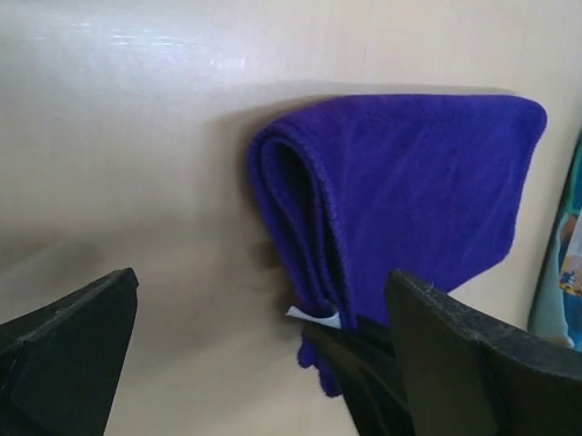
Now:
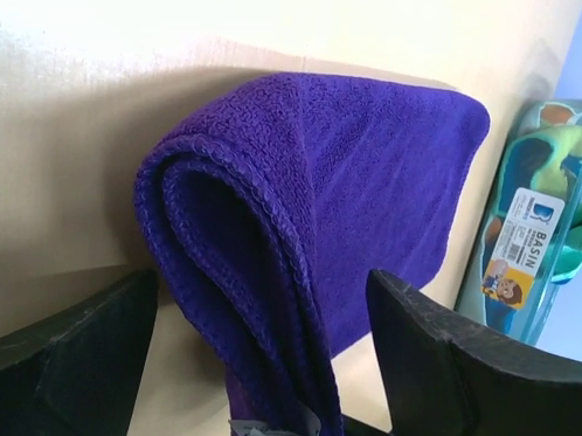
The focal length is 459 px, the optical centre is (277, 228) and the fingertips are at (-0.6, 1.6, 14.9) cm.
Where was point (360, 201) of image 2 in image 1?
[423, 187]
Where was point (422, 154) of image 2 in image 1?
[479, 149]
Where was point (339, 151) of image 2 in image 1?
[399, 148]
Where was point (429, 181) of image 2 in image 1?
[490, 171]
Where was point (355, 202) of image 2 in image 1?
[418, 188]
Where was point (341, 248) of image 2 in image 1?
[407, 224]
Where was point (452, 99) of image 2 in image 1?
[505, 102]
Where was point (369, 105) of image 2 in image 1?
[422, 113]
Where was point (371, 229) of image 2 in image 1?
[435, 210]
